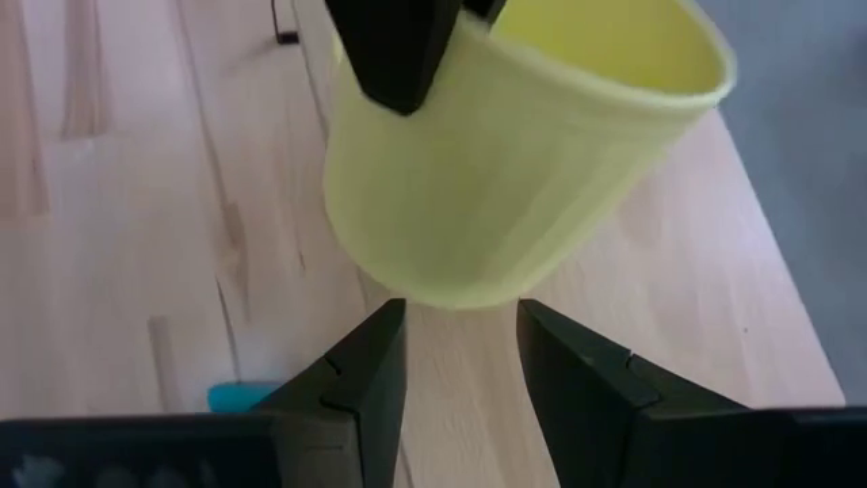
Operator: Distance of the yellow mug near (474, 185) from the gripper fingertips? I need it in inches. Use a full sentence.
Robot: Measured at the fingertips, my distance to the yellow mug near (474, 185) is 1.5 inches.
